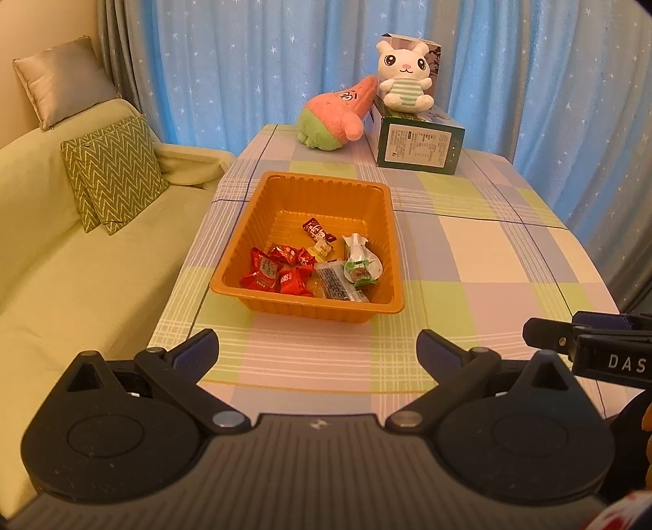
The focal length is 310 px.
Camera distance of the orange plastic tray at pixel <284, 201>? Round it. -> about 53 cm
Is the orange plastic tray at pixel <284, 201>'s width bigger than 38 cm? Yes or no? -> no
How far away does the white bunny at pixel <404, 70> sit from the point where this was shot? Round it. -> about 57 cm
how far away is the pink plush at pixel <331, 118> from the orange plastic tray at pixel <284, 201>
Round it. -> about 29 cm
